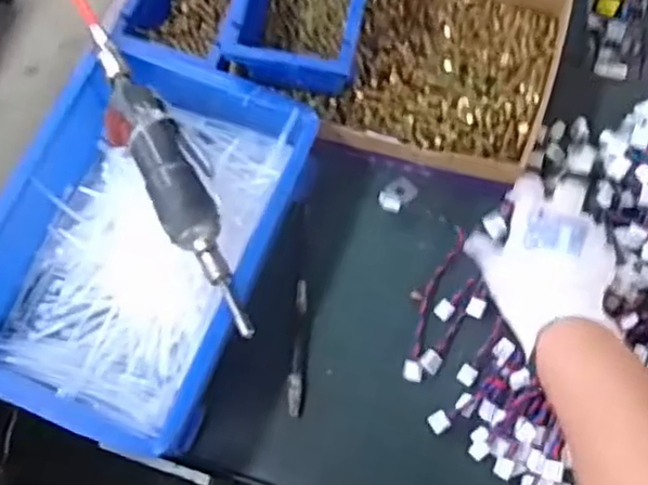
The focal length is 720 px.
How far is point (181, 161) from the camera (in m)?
0.535
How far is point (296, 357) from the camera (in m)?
0.586
